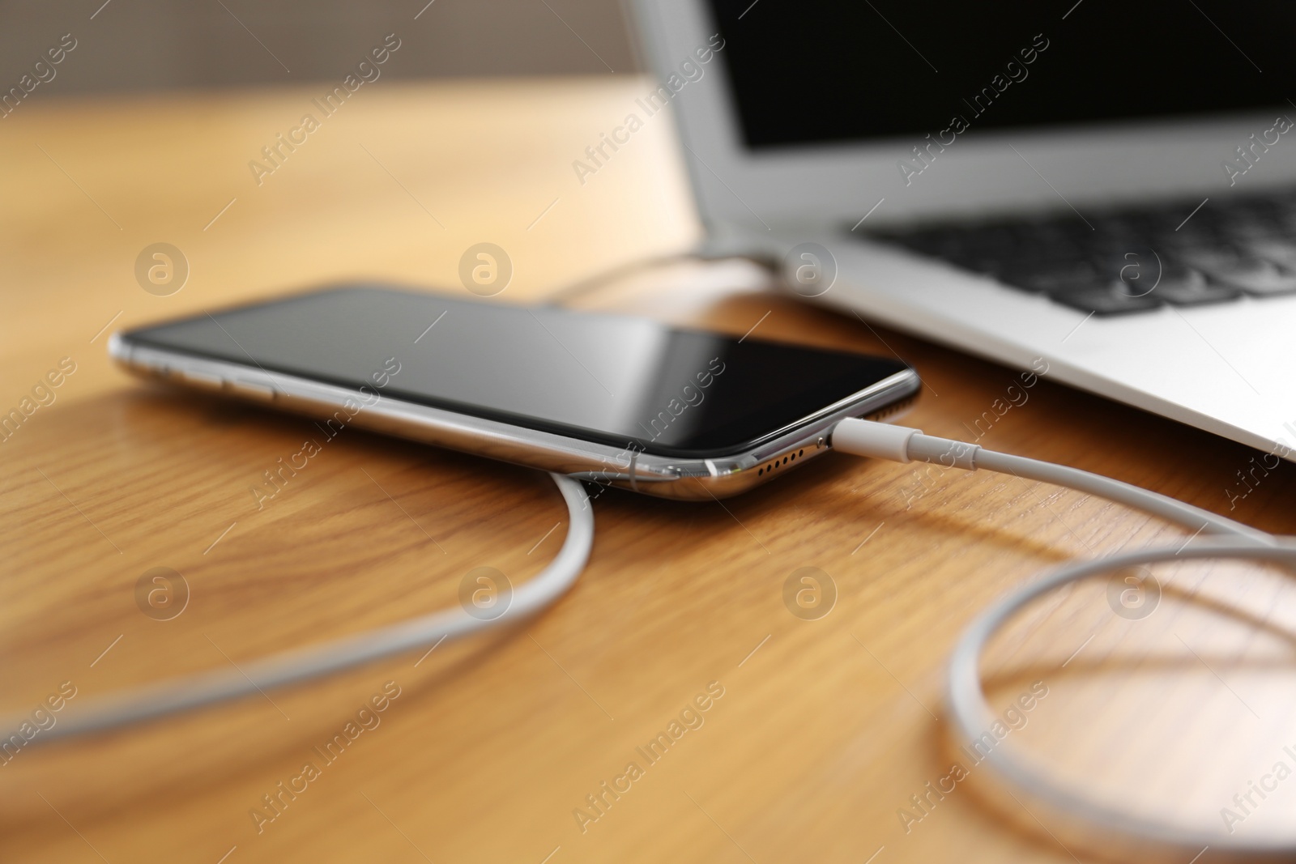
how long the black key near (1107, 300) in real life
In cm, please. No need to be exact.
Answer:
Approximately 2 centimetres.
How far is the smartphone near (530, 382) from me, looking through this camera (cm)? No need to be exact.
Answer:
Depth: 23 centimetres.
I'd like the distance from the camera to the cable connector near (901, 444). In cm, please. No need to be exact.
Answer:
About 21 centimetres.
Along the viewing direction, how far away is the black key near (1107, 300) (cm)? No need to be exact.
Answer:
Around 24 centimetres.
